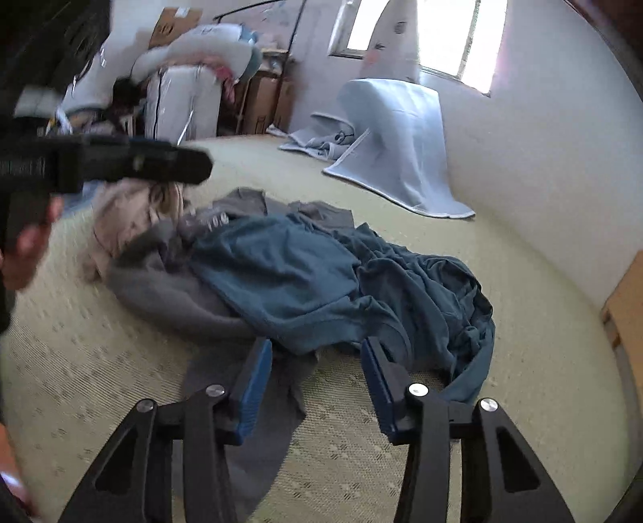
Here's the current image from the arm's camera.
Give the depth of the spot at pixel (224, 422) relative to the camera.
63 mm
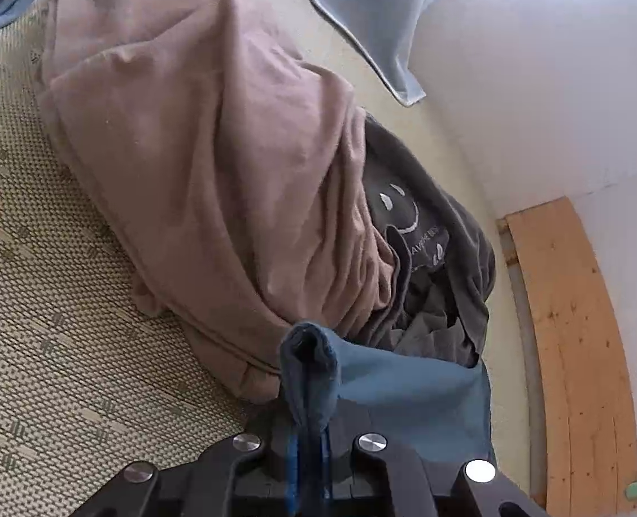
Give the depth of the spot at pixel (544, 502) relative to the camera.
811 mm
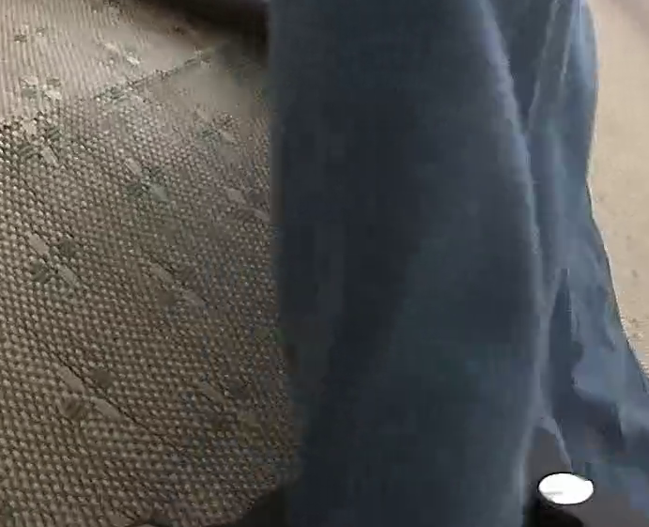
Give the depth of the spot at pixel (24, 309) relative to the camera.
161 mm
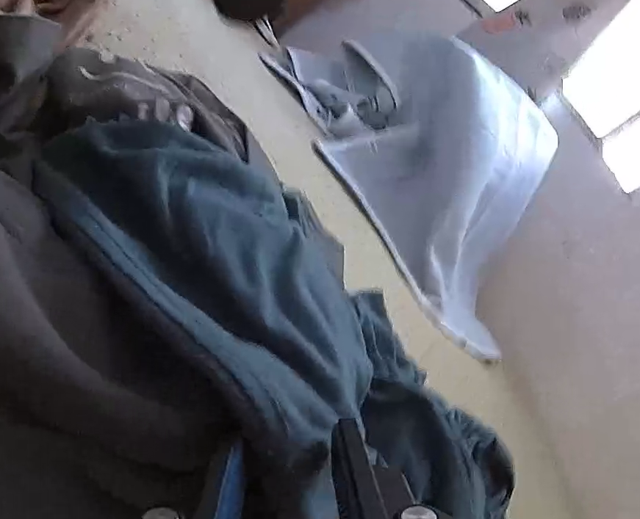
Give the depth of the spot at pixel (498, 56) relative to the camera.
1066 mm
